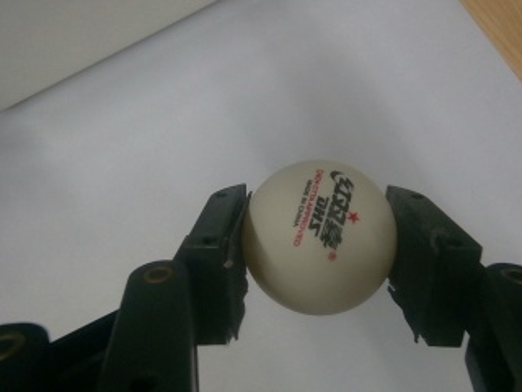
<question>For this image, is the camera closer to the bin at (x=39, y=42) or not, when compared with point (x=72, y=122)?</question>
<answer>yep</answer>
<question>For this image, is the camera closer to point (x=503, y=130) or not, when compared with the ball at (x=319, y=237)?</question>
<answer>nope</answer>
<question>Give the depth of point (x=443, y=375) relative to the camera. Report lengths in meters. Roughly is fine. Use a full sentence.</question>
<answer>From where the picture was taken, point (x=443, y=375) is about 0.24 m away.</answer>
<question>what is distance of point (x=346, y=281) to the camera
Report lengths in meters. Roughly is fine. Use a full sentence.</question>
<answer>Point (x=346, y=281) lies at roughly 0.08 m from the camera.</answer>
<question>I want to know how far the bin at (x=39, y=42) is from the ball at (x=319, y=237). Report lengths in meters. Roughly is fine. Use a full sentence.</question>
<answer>The distance of the bin at (x=39, y=42) from the ball at (x=319, y=237) is about 0.23 m.</answer>
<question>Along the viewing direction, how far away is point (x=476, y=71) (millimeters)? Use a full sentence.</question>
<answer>The range from the camera to point (x=476, y=71) is 280 mm.</answer>
